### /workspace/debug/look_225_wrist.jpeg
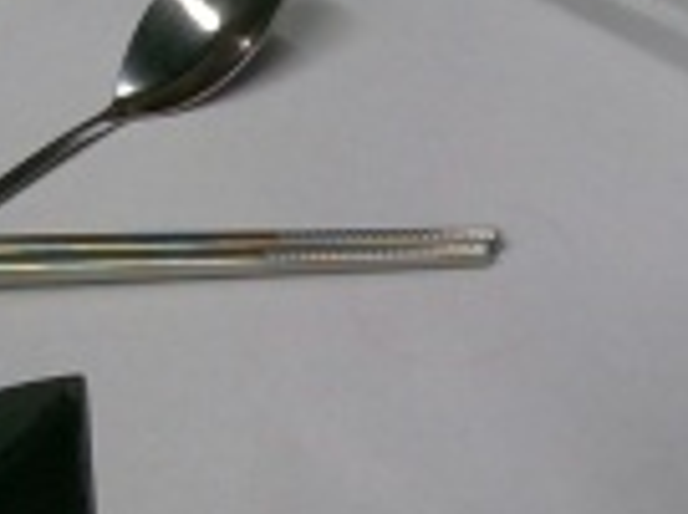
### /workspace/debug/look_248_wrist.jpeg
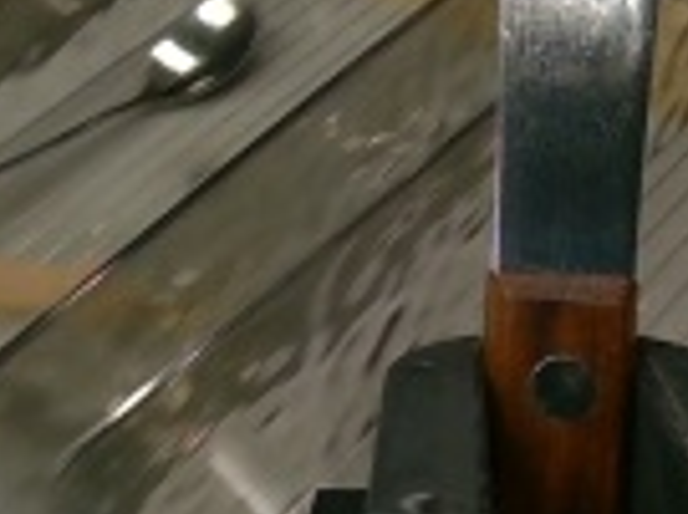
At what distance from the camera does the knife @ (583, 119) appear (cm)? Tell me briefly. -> Around 9 cm.
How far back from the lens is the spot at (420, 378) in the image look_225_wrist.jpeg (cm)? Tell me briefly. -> Around 18 cm.
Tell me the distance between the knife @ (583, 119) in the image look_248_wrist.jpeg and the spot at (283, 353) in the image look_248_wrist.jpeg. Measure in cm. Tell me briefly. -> About 16 cm apart.
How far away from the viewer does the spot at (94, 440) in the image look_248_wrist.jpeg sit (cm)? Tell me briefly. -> Approximately 21 cm.
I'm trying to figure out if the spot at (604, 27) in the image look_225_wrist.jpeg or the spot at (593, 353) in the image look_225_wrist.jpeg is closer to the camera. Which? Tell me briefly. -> Closer: the spot at (593, 353) in the image look_225_wrist.jpeg
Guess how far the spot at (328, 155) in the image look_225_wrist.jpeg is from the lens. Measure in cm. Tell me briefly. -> About 23 cm.
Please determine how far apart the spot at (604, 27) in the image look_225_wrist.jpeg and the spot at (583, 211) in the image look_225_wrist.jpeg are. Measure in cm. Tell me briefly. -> Roughly 6 cm in a straight line.
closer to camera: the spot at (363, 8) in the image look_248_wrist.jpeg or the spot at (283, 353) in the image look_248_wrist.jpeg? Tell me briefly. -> Going with the spot at (283, 353) in the image look_248_wrist.jpeg.
